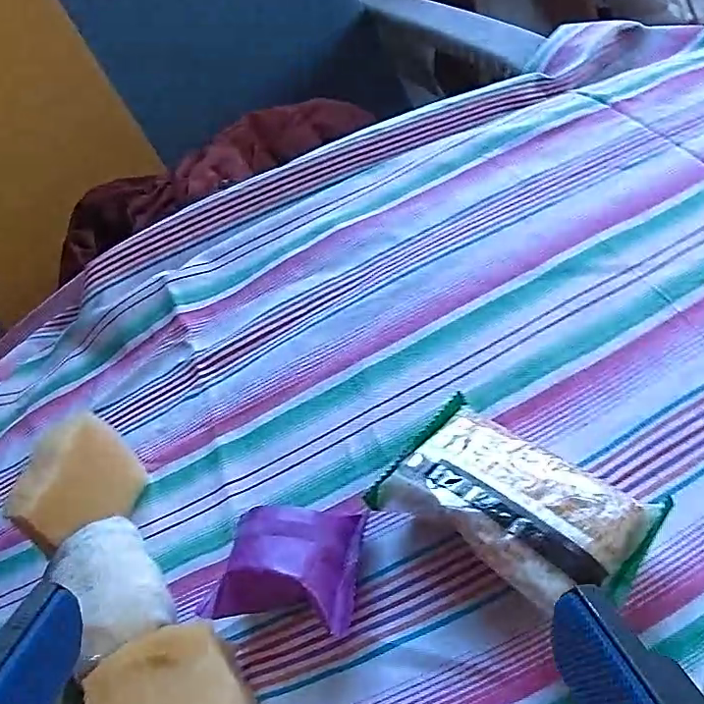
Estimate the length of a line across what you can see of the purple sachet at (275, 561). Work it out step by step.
Physical span ≈ 4.7 cm
Endpoints: (230, 555), (356, 574)
Apparent span = sqrt((356 - 230)^2 + (574 - 555)^2) = 127 px
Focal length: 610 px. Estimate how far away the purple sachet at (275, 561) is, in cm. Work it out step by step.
Depth = focal length * physical span / apparent span = 610 * 4.7 / 127 = 22.6 cm
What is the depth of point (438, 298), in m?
0.308
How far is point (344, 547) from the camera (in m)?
0.225
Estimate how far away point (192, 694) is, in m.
0.185
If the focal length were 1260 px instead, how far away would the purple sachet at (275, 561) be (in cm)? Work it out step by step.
Depth = focal length * physical span / apparent span = 1260 * 4.7 / 127 = 46.6 cm
